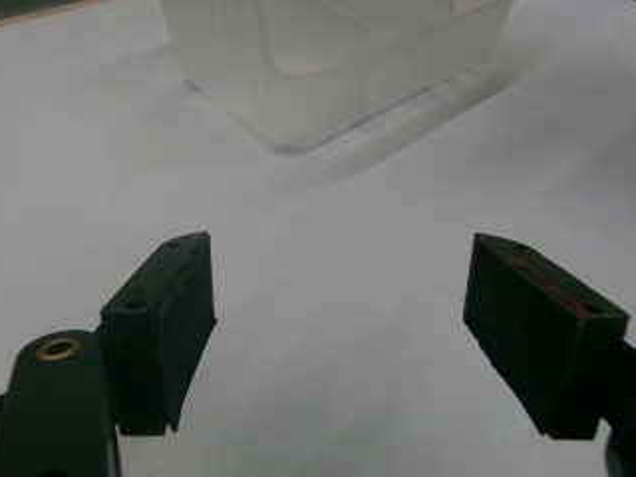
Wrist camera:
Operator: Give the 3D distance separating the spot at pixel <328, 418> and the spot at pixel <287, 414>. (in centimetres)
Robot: 1.5 cm
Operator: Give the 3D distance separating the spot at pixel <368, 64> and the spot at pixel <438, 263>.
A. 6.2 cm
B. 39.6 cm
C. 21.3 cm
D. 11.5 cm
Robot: D
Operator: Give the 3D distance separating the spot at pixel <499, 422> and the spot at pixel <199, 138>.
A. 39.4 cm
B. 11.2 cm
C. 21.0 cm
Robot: C
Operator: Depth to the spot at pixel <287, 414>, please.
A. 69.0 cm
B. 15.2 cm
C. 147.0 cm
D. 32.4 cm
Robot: B
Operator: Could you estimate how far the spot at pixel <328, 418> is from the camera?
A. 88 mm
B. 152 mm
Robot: B
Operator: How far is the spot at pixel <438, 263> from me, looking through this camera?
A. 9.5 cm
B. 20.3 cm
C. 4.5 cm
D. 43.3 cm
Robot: B
